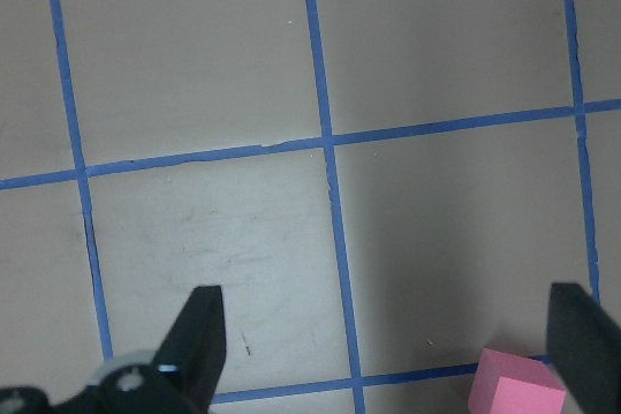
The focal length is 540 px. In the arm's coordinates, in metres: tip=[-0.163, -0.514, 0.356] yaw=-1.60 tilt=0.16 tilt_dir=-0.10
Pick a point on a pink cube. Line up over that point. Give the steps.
Pink cube: at (515, 411)
Going straight down, the gripper lands at: (364, 189)
Offset right in the picture ≈ 0.128 m
Offset up in the picture ≈ -0.189 m
Picture right, in the arm's axes = (cos(yaw), sin(yaw)) = (cos(-1.60), sin(-1.60)) = (-0.029, -1.000)
Picture up, in the arm's axes = (-sin(yaw), cos(yaw)) = (1.000, -0.029)
Move = offset right × picture right + offset up × picture up = 0.128 × (-0.029, -1.000) + (-0.189) × (1.000, -0.029) = (-0.193, -0.123) m
Target = tip + move = (-0.163, -0.514) + (-0.193, -0.123) = (-0.356, -0.637) m
Length of the move = √((-0.193)² + (-0.123)²) = 0.229 m
Already lined up (within 0.02 m)? 0.229 ≥ 0.02, so no
